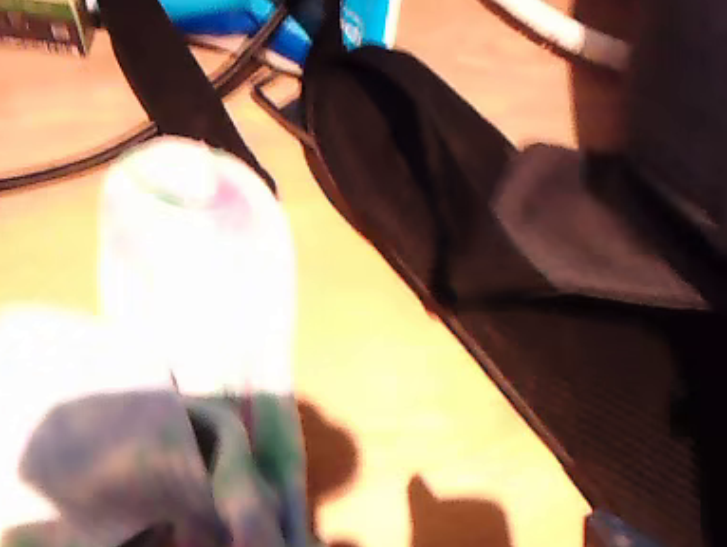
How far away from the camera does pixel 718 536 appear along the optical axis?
26.8 cm

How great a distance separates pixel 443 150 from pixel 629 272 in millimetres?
83

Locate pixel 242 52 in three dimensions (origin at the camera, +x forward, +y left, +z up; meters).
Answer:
(0.345, 0.047, 0.086)

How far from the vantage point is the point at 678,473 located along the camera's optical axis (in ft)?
0.909

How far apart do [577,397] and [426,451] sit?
54 millimetres

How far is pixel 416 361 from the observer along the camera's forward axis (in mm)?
303

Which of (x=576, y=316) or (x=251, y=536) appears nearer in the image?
(x=251, y=536)

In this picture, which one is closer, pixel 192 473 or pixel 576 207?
pixel 192 473

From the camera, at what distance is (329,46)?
33.3 centimetres

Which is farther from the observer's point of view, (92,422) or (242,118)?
(242,118)

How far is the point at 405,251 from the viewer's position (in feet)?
1.032

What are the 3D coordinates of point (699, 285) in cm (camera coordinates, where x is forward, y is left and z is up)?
(27.9, -10.8, -0.4)

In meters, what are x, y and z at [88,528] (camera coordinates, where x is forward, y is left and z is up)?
(0.226, 0.074, -0.069)

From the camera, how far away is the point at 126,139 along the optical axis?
1.099 feet

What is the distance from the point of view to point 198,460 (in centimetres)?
22.9

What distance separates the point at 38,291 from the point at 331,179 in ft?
0.381

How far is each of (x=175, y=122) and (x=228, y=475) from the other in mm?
154

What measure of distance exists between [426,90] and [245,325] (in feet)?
0.398

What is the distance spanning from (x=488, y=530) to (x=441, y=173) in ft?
0.425

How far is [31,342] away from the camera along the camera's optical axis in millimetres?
245

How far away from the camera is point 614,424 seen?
28.5 centimetres
